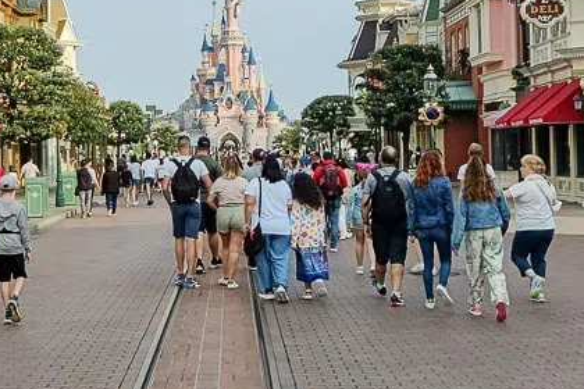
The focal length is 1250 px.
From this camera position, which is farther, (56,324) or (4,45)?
(4,45)

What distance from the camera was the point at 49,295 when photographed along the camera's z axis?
1520 cm

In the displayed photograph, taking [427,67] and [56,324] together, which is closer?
[56,324]

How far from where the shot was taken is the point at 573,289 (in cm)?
1526

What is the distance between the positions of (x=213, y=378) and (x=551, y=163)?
1157 inches

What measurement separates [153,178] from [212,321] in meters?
27.6

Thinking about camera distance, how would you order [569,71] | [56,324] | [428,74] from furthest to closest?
[428,74]
[569,71]
[56,324]

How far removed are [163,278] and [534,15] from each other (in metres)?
17.9

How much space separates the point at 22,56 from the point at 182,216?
20.5 metres

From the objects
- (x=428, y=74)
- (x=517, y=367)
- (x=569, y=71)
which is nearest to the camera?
(x=517, y=367)

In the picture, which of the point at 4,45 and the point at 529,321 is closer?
the point at 529,321

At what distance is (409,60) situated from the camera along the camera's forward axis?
52.7m

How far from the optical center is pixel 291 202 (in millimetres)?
14545

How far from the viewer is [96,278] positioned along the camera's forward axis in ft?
56.6

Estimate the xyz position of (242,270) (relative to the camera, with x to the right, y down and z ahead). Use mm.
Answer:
(-746, 1127, 18826)

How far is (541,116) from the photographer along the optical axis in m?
33.1

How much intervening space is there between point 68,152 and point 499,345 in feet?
179

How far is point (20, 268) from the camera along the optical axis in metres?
12.5

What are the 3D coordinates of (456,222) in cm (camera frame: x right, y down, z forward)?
(177, 30, 1372)

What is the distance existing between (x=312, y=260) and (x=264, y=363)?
171 inches

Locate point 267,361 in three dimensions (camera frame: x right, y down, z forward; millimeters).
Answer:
(-204, 1352, 10290)

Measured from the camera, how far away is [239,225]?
51.0ft

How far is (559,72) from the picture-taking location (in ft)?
116
